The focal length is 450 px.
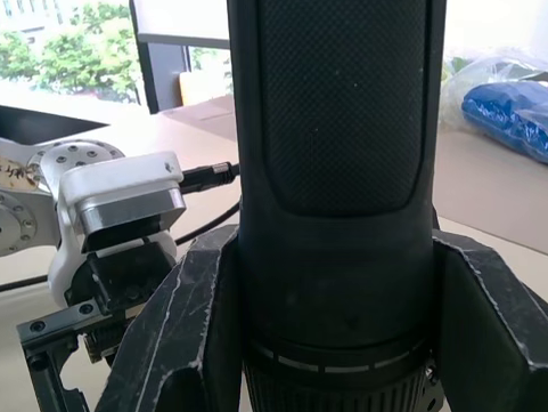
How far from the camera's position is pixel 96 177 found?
0.173m

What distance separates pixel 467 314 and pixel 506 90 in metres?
0.556

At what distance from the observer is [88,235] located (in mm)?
174

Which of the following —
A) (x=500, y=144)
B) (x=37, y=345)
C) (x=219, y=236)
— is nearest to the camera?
(x=219, y=236)

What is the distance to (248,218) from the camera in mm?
74

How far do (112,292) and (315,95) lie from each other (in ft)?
0.538

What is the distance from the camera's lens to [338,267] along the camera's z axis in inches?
2.77

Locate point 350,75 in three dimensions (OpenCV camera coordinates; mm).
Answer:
(11, -18, 62)

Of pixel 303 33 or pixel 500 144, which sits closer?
pixel 303 33

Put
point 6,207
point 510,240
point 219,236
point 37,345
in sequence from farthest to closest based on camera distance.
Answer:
point 510,240 → point 6,207 → point 37,345 → point 219,236

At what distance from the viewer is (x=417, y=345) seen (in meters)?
0.079

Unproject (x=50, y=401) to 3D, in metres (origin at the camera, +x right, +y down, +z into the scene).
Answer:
(-0.083, 0.072, 0.172)

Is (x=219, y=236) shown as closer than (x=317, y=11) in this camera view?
No

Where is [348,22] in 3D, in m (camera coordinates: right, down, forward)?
(0.010, -0.025, 0.060)

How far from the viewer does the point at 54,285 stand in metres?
0.224

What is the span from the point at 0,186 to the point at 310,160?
0.233 metres

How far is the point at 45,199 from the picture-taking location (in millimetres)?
253

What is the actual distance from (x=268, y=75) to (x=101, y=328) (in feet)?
0.575

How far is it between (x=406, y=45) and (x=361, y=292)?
0.126 feet

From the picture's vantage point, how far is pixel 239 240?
8.0 centimetres

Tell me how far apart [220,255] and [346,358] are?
0.090ft

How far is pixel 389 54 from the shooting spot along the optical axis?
62 millimetres

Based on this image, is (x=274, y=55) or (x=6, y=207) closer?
(x=274, y=55)
